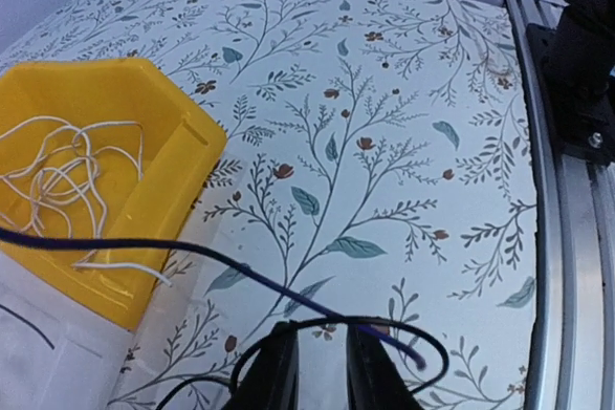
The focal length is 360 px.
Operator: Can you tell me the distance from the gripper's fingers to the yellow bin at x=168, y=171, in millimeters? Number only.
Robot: 115
